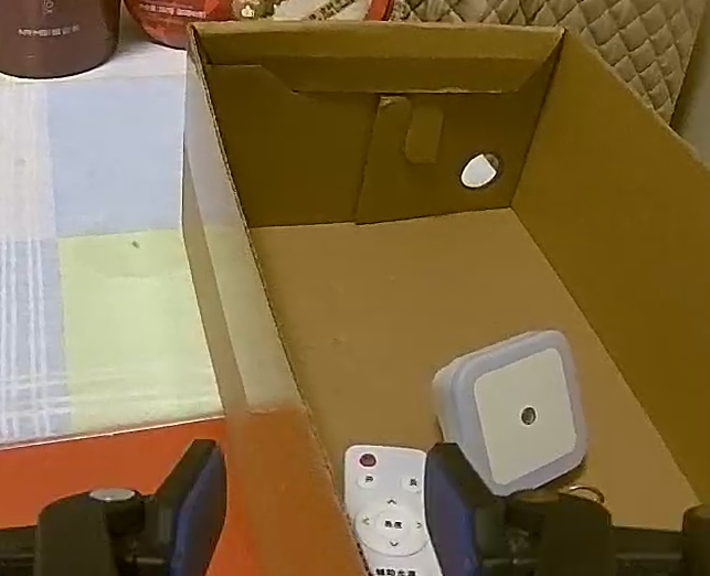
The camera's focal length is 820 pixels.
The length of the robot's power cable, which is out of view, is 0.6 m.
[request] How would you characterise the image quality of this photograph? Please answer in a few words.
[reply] Slightly soft, but generally clear
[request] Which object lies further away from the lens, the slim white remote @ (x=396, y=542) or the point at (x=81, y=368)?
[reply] the point at (x=81, y=368)
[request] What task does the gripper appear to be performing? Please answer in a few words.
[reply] Reaching for an item in a box
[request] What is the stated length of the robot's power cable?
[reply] The stated length of the power cable is 0.6 m.
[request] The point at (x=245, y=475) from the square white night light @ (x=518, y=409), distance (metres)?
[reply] 0.116 m
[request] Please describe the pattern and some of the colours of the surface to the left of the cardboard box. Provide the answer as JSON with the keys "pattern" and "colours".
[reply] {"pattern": "checked", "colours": ["light blue", "light green", "white"]}
